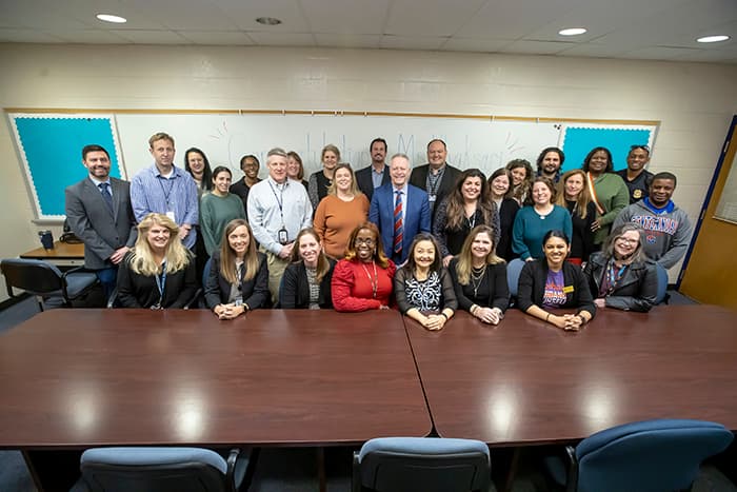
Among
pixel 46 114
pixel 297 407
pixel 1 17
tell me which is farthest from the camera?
pixel 46 114

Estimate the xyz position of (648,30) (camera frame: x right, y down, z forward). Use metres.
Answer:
(2.34, -1.80, 2.78)

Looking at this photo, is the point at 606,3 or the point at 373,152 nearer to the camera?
the point at 606,3

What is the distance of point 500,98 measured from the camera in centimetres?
380

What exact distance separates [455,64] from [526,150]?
131 centimetres

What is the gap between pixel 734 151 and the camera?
3951mm

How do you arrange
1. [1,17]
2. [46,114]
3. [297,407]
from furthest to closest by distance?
1. [46,114]
2. [1,17]
3. [297,407]

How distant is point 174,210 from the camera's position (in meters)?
3.02

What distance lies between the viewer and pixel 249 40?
3.31 metres

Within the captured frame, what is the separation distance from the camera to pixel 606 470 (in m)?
1.22

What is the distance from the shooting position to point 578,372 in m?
1.56

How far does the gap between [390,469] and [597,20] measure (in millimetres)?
3383

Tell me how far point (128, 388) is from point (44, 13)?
3138 mm

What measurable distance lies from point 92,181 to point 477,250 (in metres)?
3.21

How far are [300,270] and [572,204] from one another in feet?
8.45

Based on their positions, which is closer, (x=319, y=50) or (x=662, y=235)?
(x=662, y=235)

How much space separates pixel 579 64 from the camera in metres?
3.74

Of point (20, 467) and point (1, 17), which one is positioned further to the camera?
point (1, 17)

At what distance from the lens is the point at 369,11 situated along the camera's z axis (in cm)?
251

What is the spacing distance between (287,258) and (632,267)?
2.60m

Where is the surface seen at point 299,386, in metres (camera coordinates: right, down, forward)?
(-0.30, 0.61, 1.45)

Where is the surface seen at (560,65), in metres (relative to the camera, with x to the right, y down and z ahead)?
(2.16, -2.02, 3.73)

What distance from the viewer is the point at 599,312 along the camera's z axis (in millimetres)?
2178
